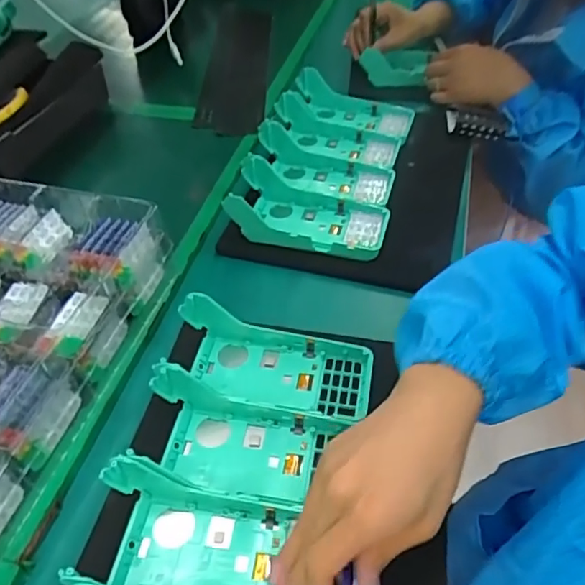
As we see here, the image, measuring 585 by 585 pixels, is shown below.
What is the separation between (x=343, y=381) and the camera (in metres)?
0.463

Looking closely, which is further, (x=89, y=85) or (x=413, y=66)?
(x=413, y=66)

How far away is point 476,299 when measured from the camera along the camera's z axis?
0.369m

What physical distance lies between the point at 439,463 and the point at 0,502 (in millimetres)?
305

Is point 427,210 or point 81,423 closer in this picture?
point 81,423

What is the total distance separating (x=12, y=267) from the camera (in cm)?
49.5

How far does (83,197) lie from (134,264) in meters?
0.093

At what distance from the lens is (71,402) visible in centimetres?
43.8

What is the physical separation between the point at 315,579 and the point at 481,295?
0.692ft

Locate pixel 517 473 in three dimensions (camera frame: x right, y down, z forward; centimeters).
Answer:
(20.9, 16.7, 49.4)

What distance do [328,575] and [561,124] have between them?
2.128 ft

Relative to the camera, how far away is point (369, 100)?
767 millimetres

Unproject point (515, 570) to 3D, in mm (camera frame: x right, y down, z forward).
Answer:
(148, 185, 355)

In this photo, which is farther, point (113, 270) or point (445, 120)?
point (445, 120)

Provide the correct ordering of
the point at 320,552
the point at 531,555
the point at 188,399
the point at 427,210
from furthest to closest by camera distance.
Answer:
the point at 427,210, the point at 188,399, the point at 531,555, the point at 320,552

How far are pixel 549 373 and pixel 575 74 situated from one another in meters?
0.525

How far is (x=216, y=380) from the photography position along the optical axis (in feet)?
1.507

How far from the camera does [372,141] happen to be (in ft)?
2.315

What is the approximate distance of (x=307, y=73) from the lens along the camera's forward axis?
2.425ft

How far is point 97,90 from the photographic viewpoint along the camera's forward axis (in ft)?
2.539

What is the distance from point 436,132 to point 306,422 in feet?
1.544

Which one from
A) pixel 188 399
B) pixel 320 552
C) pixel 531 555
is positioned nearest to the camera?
pixel 320 552

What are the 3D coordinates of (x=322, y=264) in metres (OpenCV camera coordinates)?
(0.032, -0.030, 0.564)
